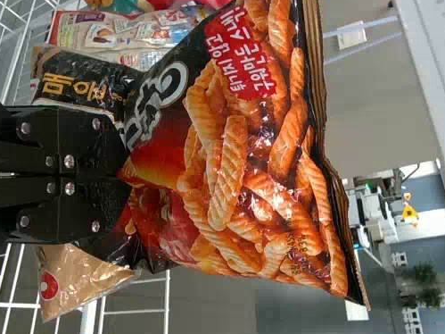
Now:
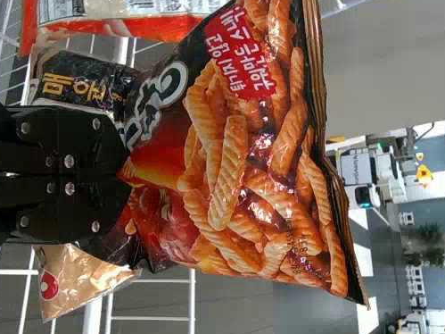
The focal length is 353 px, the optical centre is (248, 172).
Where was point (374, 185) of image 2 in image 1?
[363, 226]
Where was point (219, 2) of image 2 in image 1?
hidden
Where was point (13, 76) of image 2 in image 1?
hidden
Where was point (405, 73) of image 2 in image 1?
[377, 122]
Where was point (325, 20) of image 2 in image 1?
hidden
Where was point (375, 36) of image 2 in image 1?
[348, 90]
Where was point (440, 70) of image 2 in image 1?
[409, 119]
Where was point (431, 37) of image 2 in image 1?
[396, 91]
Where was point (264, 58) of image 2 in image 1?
moved
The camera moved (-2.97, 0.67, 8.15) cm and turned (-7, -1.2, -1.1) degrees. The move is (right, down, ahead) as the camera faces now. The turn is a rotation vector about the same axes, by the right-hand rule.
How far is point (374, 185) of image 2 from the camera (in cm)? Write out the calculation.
Match in image 1: (363, 226)
Lens distortion: small
Corrected for the turn = (363, 226) rotated by (7, 1.2, 1.1) degrees = (369, 185)
Parallax in x = 369 - 374 = -5 px, too small to triangulate
Depth by eye ≈ 398.5 cm
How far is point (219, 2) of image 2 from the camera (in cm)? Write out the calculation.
Match in image 1: hidden, so can't triangulate
Depth by eye ≈ 26.8 cm
